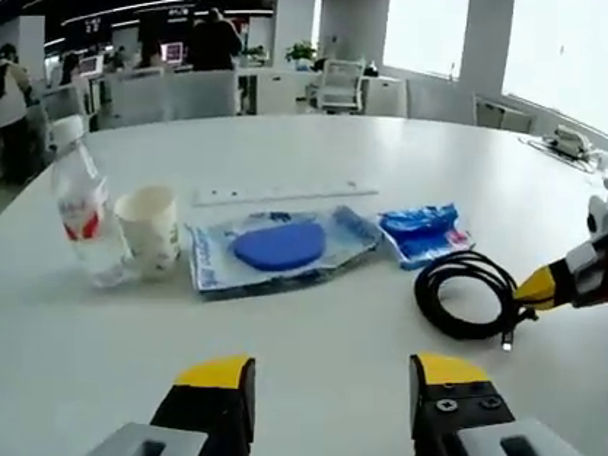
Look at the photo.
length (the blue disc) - 100 millimetres.
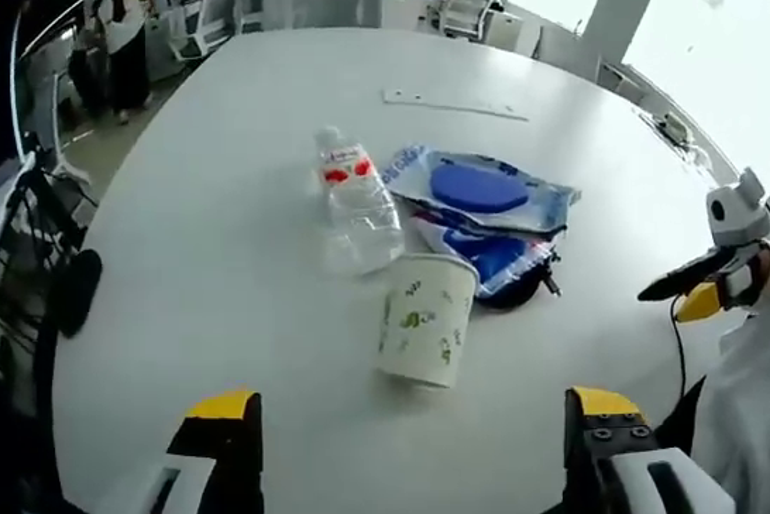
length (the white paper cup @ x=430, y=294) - 84 millimetres.
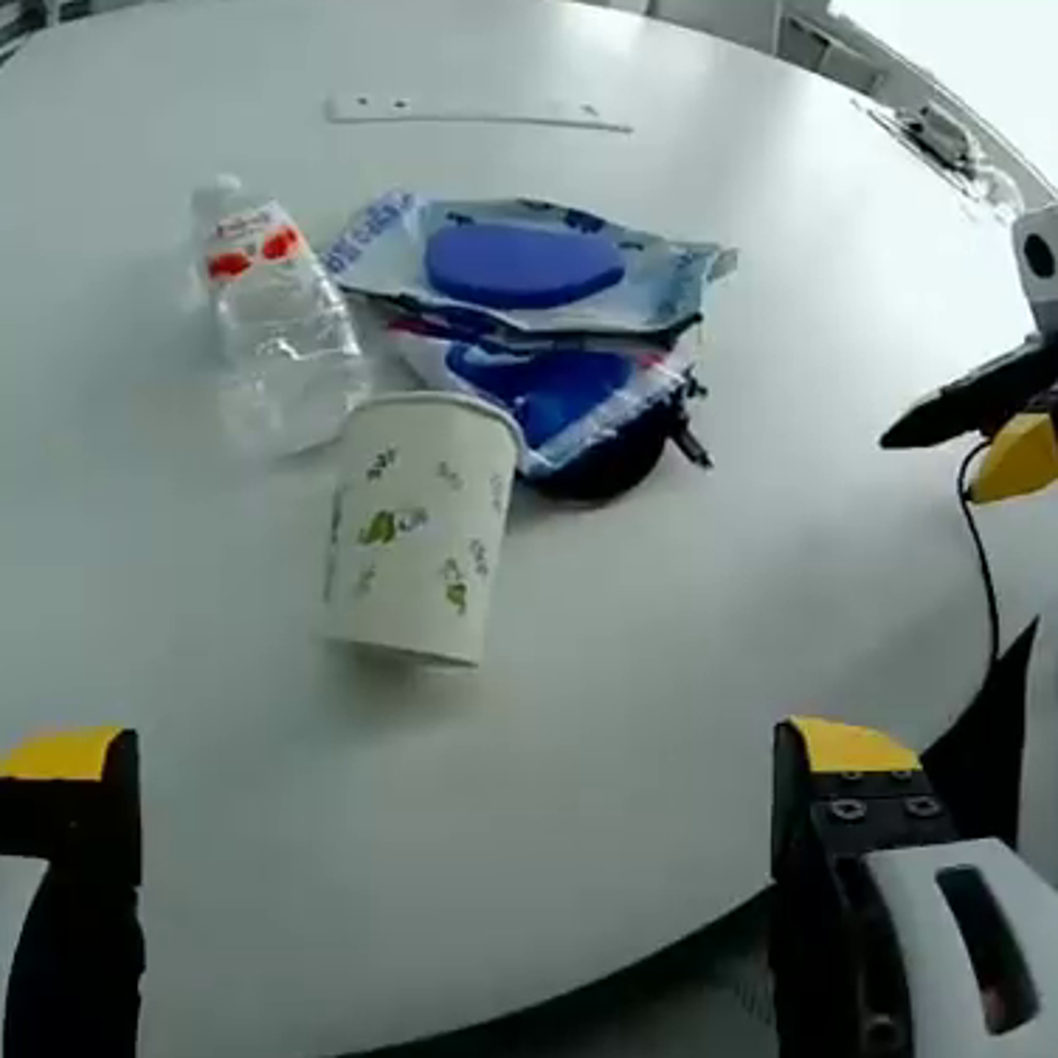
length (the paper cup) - 82 millimetres.
